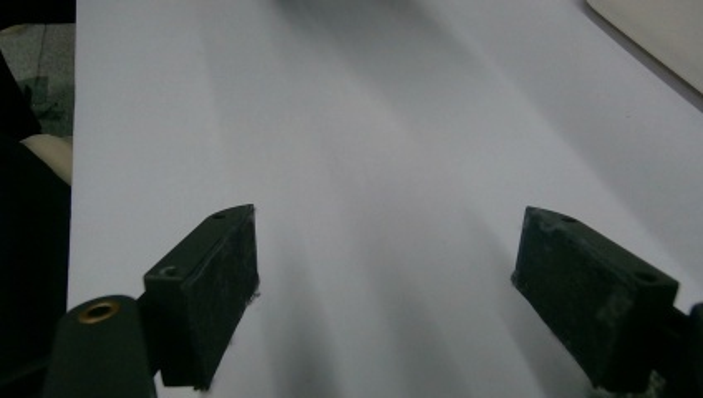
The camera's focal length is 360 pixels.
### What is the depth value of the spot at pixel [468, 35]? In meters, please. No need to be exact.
0.23 meters

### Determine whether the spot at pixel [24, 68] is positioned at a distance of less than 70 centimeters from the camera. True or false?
false

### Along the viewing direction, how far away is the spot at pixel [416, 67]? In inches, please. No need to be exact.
8 inches

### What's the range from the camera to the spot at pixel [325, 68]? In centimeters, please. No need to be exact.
21 centimeters

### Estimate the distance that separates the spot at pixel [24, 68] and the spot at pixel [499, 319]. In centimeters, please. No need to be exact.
172 centimeters

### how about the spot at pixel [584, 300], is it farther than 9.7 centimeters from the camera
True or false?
false

